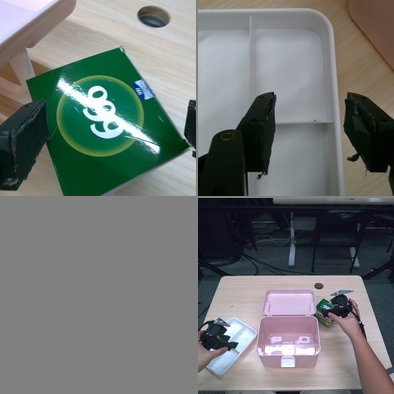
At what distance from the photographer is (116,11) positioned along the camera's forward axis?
27.0 cm

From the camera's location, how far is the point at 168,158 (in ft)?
0.311

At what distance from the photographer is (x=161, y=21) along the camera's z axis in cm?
27.5

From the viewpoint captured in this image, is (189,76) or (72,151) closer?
(72,151)

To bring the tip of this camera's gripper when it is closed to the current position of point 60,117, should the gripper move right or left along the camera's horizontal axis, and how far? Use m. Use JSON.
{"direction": "left", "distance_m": 0.032}

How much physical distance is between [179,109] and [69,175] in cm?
15.0

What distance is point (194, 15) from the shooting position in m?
0.270

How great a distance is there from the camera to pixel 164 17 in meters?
0.274

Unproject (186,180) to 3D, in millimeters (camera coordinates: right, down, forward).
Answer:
(82, 77, 163)

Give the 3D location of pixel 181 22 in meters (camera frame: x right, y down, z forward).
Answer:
(0.125, -0.113, 0.262)

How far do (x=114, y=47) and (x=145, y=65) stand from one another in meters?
0.048

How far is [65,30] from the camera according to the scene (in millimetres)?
251

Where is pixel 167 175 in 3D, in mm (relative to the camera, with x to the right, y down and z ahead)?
(65, 73, 165)

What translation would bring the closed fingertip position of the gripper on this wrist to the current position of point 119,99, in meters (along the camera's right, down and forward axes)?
(0.004, -0.006, 0.002)

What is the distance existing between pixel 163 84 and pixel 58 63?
131 mm

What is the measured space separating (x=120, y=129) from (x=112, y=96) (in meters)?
0.023

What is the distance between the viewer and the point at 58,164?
9.4 cm

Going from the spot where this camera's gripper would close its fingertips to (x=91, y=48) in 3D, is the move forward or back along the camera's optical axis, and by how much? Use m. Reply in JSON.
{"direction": "forward", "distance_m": 0.124}

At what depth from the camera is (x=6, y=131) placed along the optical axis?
0.064 m

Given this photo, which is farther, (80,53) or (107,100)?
(80,53)

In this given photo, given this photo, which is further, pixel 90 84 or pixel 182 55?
pixel 182 55

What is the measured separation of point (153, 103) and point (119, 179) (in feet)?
0.165

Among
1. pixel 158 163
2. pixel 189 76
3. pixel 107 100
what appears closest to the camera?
pixel 158 163

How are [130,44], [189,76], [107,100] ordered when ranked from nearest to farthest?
[107,100] < [189,76] < [130,44]

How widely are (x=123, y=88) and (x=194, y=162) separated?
0.115 metres

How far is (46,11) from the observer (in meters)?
0.108

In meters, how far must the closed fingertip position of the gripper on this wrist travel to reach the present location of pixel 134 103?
0.013
